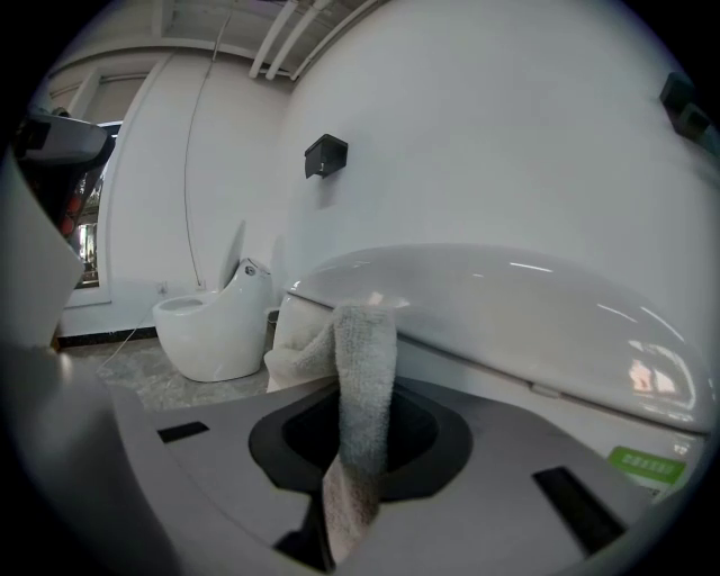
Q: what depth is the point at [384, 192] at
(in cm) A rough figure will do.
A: 48
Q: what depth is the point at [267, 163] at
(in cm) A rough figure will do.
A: 140
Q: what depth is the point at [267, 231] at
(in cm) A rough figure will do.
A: 140
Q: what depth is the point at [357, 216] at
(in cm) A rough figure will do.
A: 58
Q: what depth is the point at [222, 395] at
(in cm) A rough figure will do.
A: 64
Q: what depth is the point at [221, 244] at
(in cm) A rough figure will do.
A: 129
